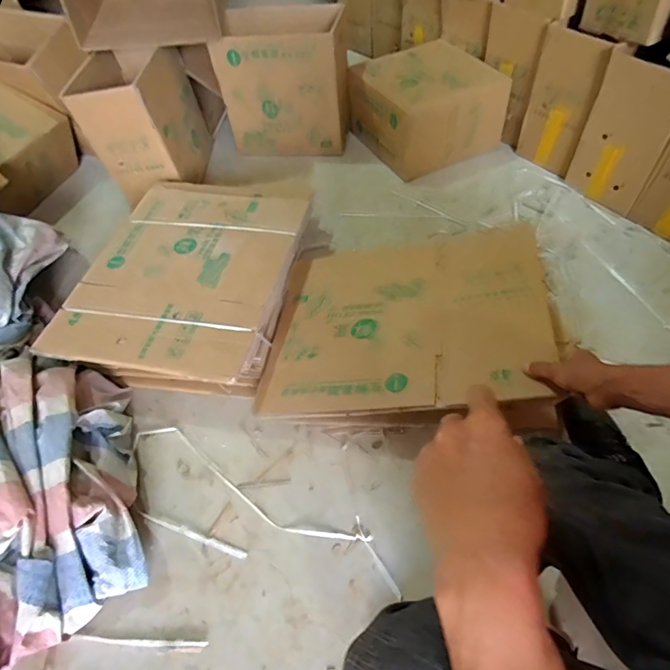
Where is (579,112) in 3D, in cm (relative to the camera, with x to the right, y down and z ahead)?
(64.9, -58.3, 121.8)

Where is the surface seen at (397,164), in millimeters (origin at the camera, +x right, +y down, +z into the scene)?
(192, -511, 1393)

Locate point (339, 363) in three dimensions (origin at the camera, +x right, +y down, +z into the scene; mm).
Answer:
(10, 60, 883)

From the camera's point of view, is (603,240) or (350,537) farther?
(603,240)

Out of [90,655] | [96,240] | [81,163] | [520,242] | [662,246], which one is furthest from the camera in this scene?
[81,163]

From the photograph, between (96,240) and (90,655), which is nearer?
(90,655)

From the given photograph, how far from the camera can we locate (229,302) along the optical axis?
929 millimetres

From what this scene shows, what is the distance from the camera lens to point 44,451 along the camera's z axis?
739 mm

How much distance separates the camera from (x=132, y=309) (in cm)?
92.4

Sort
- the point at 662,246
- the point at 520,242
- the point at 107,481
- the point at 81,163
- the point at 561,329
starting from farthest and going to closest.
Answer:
1. the point at 81,163
2. the point at 662,246
3. the point at 561,329
4. the point at 520,242
5. the point at 107,481

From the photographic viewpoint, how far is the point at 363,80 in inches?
52.58

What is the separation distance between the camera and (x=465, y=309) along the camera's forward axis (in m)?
0.837

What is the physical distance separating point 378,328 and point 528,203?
713 mm

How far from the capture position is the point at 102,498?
0.751 meters

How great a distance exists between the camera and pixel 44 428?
0.759m

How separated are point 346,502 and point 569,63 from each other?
124.7cm

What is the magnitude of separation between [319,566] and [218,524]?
0.678ft

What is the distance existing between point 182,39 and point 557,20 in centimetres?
100.7

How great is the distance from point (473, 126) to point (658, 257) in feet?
2.048

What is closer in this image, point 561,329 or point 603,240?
point 561,329

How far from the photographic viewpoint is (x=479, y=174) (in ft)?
4.634

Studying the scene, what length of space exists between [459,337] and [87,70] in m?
1.278

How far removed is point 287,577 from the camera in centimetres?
74.3
